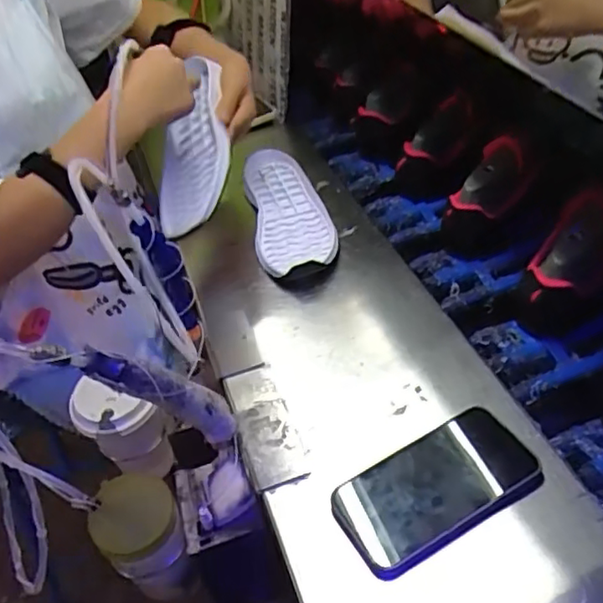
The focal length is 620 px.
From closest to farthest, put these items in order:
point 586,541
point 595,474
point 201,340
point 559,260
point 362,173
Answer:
point 586,541, point 595,474, point 559,260, point 201,340, point 362,173

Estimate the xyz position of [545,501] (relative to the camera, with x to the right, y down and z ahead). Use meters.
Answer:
(0.198, 0.162, 0.504)

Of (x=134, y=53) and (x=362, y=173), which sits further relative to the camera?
(x=362, y=173)

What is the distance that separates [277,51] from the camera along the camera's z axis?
1132mm

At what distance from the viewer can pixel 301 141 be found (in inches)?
45.15

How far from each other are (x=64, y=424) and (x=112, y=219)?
0.372 metres

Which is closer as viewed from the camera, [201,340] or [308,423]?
[308,423]

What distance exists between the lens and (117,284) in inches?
29.97

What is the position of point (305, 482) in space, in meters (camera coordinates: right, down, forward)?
(0.003, 0.155, 0.531)

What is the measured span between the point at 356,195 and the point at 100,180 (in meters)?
0.515

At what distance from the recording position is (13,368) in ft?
2.640

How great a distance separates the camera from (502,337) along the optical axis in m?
0.687

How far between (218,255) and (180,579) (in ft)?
1.843

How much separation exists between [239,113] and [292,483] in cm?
49.1

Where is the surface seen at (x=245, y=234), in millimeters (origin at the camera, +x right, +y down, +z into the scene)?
(-92, -111, 1030)

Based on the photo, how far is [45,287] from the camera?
2.471 feet

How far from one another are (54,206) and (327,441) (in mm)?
336

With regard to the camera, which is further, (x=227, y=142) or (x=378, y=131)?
(x=378, y=131)

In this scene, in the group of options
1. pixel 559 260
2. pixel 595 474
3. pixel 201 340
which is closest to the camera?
pixel 595 474

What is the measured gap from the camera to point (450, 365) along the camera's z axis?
0.613 m

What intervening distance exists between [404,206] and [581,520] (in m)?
0.528

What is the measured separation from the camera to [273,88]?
1.134m

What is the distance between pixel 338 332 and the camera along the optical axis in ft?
2.191
